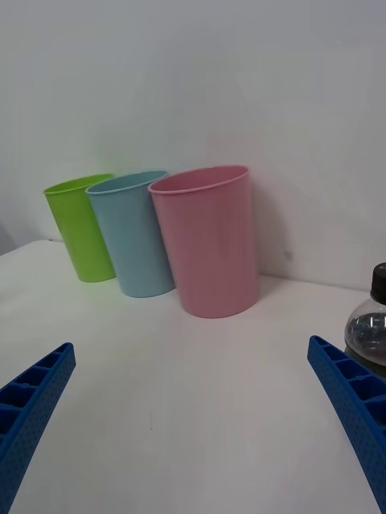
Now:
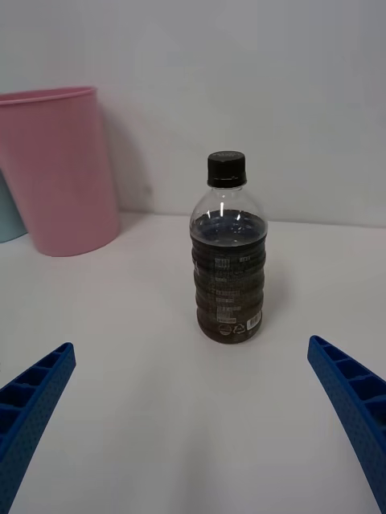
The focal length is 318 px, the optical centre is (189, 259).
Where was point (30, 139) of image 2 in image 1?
[191, 220]
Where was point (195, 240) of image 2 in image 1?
[351, 348]
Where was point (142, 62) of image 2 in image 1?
[294, 142]
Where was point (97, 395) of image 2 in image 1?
[236, 482]
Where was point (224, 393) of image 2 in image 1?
out of view
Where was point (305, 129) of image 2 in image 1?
out of view
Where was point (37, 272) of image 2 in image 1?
[183, 331]
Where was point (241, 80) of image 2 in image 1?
out of view
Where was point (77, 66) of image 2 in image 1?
[232, 147]
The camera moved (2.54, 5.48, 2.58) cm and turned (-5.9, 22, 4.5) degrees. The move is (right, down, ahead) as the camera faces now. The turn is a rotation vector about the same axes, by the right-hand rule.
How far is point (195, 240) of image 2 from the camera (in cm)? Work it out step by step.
In image 1: (351, 348)
Lens distortion: small
Corrected for the turn = (351, 348) rotated by (5.9, -22, -4.5) degrees = (219, 299)
Parallax in y = 299 - 240 = 59 px
Pixels from centre = 299 - 259 = 40 px
Depth = (focal length × move down - pixels from centre × move ahead) / parallax = (318 × 5.48 - 40 × 2.58) / 59 = (1742.64 - 103.2) / 59 = 1639.44 / 59 = 27.8 cm
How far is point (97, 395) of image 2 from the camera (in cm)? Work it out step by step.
In image 1: (236, 482)
Lens distortion: too large to triangulate
Depth by eye ≈ 28.2 cm
